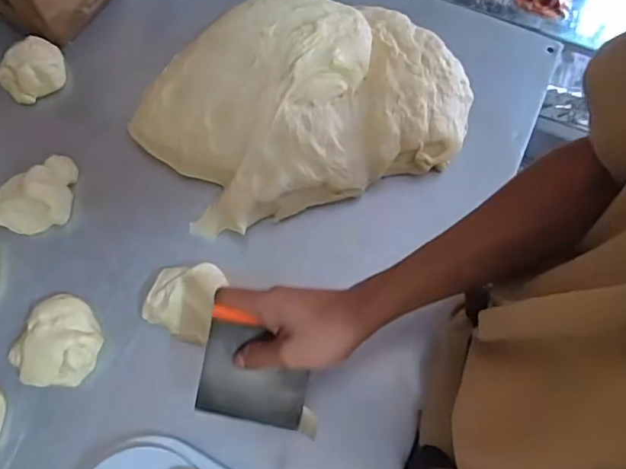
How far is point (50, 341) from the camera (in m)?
0.56
